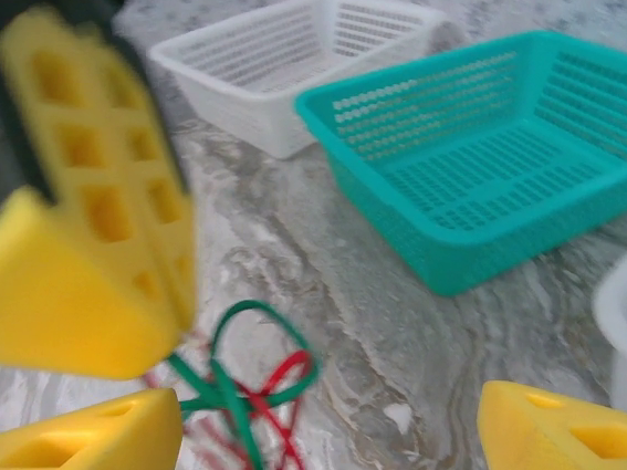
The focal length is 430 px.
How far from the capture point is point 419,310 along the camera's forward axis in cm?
35.6

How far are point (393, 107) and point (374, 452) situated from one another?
0.351 m

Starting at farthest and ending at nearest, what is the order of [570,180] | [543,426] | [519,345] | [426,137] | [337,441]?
1. [426,137]
2. [570,180]
3. [519,345]
4. [337,441]
5. [543,426]

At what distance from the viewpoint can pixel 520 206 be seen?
0.435 metres

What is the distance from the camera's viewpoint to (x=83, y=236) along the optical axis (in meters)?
0.067

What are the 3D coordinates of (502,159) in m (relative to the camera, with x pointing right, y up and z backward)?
(0.221, 0.088, -0.498)

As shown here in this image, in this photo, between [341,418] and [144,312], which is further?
[341,418]

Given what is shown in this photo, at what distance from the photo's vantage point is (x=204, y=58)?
62.4 cm

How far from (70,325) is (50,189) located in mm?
22

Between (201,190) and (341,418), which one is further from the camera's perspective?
(201,190)

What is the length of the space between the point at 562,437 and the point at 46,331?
0.273 feet

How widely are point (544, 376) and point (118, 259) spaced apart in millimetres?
319

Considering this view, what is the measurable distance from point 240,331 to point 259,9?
523mm

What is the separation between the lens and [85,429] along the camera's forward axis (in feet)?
0.237

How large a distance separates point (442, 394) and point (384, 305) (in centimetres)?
8.7

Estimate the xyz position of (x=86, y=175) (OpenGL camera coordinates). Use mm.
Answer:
(-38, 10, -73)

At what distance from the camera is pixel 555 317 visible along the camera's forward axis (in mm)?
337

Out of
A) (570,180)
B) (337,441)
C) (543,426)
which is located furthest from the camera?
(570,180)

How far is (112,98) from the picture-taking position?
0.304 feet

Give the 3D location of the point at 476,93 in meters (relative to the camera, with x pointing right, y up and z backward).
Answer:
(0.196, 0.171, -0.517)

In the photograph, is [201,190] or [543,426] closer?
[543,426]

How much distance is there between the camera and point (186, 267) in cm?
9.4

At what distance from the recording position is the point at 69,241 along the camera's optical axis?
2.51 inches
